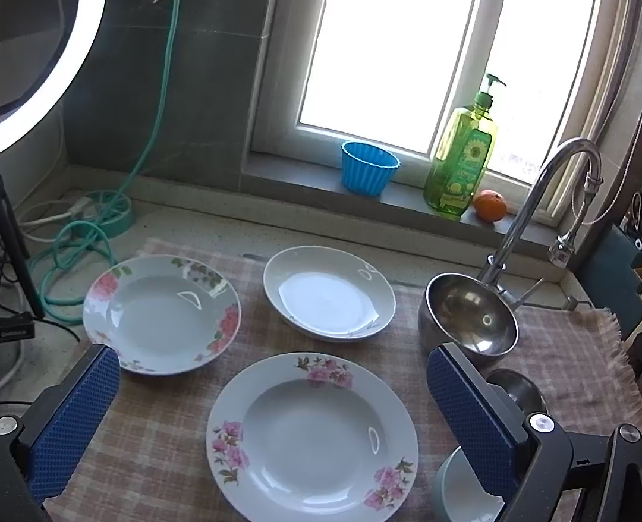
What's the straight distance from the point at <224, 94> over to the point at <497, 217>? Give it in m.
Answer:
Roughly 0.582 m
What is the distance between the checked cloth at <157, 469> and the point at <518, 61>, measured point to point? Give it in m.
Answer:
Roughly 0.931 m
